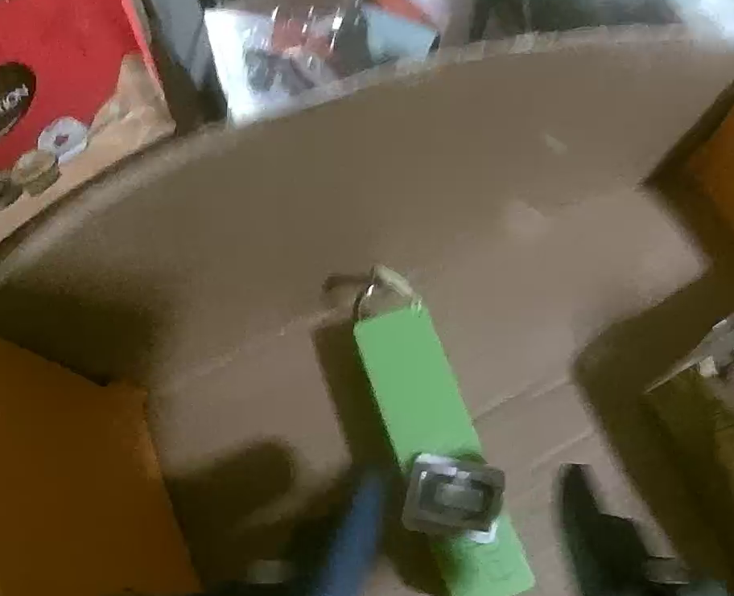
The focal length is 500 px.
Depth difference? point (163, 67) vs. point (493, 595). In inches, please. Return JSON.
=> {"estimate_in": 17.4}
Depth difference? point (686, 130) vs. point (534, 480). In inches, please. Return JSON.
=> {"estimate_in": 1.1}
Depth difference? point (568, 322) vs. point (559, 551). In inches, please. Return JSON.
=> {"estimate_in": 1.5}
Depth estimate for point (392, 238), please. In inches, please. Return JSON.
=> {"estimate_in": 6.8}
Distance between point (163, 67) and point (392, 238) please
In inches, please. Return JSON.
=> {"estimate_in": 22.0}
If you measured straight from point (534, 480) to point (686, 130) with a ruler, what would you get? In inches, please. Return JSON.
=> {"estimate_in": 6.6}
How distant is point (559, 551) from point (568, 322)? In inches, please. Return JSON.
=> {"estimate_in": 3.4}
